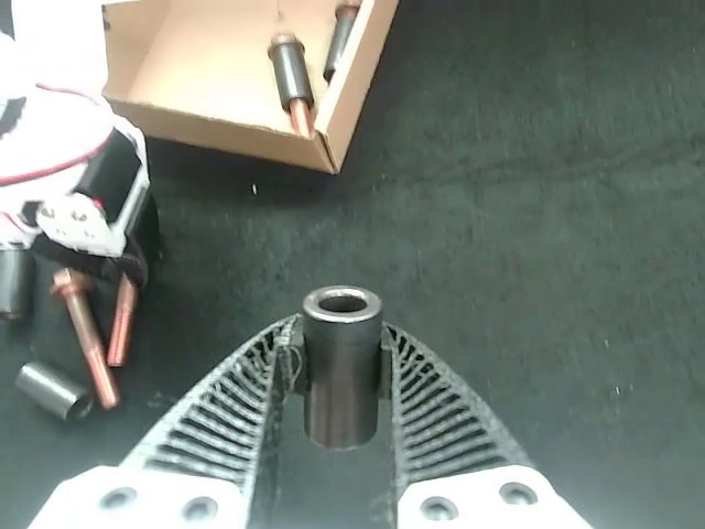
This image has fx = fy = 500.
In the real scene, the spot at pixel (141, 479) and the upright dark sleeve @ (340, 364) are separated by 5.4 centimetres, point to point.
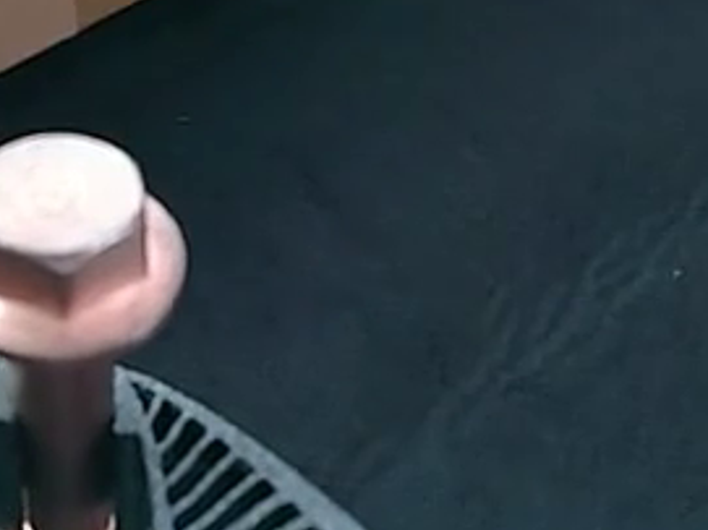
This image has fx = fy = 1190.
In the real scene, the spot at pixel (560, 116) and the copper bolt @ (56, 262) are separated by 34.6 centimetres, point to point.
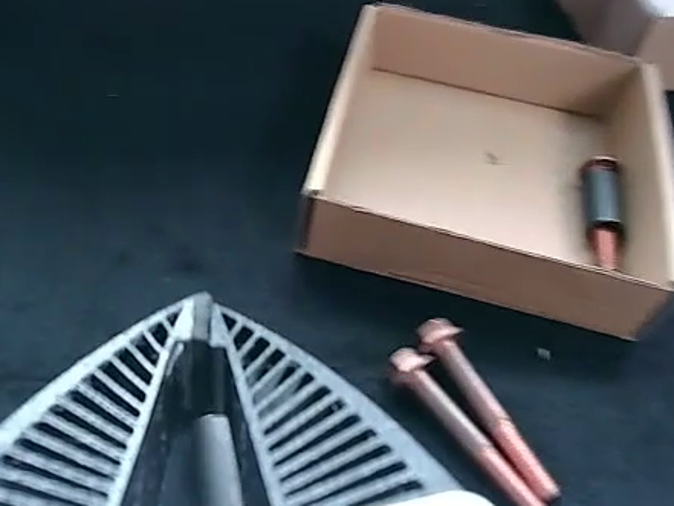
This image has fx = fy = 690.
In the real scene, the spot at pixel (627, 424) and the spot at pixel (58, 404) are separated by 24.2 centimetres, point to point.
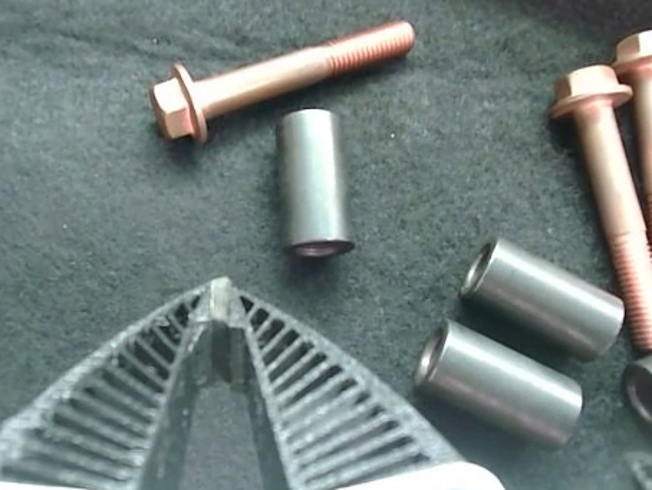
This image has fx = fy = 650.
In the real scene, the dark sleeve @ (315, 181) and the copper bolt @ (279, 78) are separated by 2.8 centimetres, point to point.
